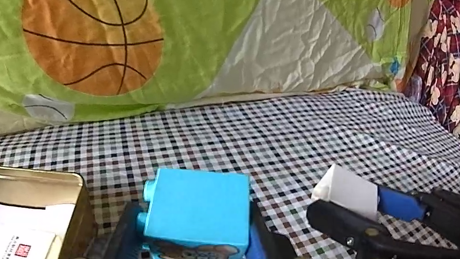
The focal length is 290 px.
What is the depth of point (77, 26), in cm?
27.0
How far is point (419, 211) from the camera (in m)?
0.140
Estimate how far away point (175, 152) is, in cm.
32.2
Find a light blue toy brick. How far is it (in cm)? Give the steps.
Pixel: (194, 222)
Endpoints: (140, 214), (249, 222)
Size in pixels = √((249 − 140)² + (222 − 214)²) = 109 px
Physical size ≈ 4.1 cm
Depth = focal length × physical size / size in pixels = 290 × 4.1 / 109 = 10.9 cm
